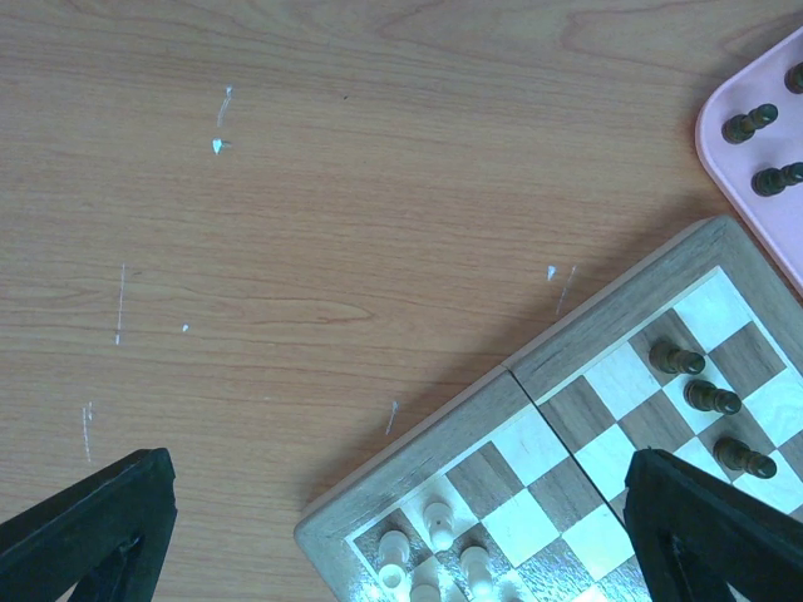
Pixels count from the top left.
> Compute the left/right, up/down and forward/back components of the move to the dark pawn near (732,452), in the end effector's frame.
right 16.8 cm / down 10.0 cm / forward 12.1 cm
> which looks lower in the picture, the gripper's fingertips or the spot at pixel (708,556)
the spot at pixel (708,556)
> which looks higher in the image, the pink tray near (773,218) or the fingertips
the pink tray near (773,218)
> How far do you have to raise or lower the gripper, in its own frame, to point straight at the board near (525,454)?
down 10.6 cm
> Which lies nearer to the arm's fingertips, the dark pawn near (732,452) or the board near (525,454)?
the board
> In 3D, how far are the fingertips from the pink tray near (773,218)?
29.2 cm
